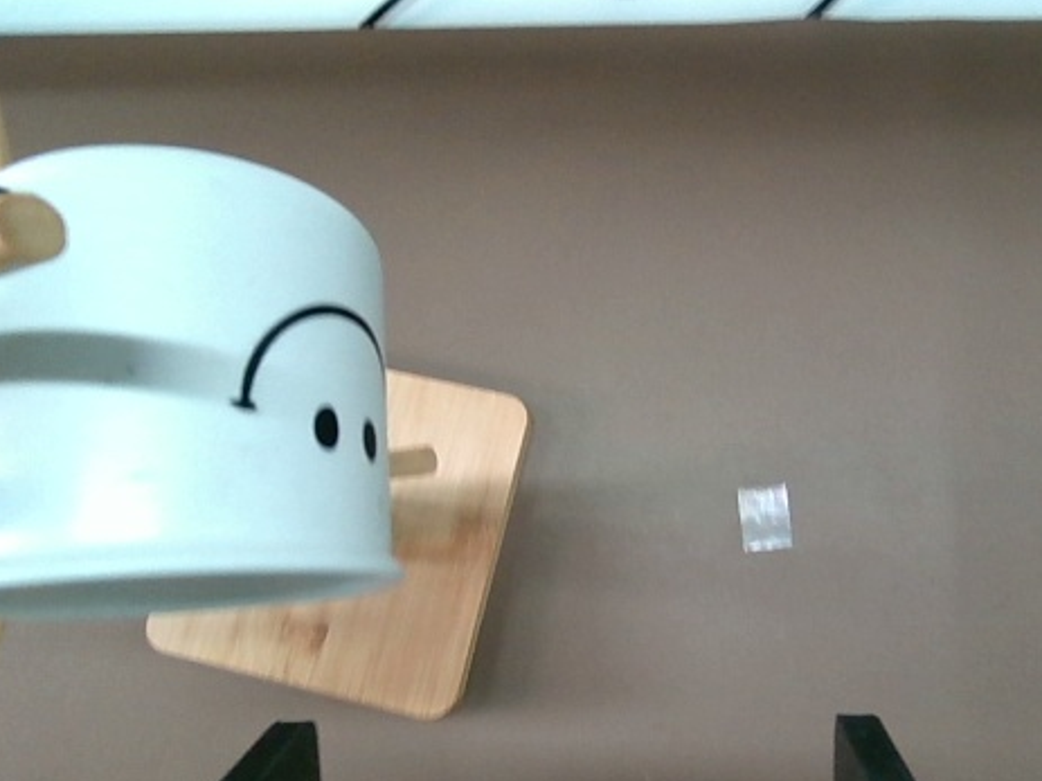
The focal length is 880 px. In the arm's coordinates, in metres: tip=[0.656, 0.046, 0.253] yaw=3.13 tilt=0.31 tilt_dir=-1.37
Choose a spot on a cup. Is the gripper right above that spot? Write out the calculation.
Cup: at (160, 399)
Where the gripper would land: (655, 655)
Error right in the picture: about -0.071 m
Error up in the picture: about 0.061 m
Picture right, in the arm's axes = (cos(yaw), sin(yaw)) = (cos(3.13), sin(3.13)) = (-1.000, 0.012)
Picture up, in the arm's axes = (-sin(yaw), cos(yaw)) = (-0.012, -1.000)
Move = error right * picture right + error up * picture up = -0.071 * (-1.000, 0.012) + 0.061 * (-0.012, -1.000) = (0.070, -0.062) m
Target = tip + move = (0.656, 0.046) + (0.070, -0.062) = (0.726, -0.016) m
Distance to move = sqrt(0.070^2 + (-0.062)^2) = 0.094 m
Lined up (within 0.02 m)? 0.094 >= 0.02, so no
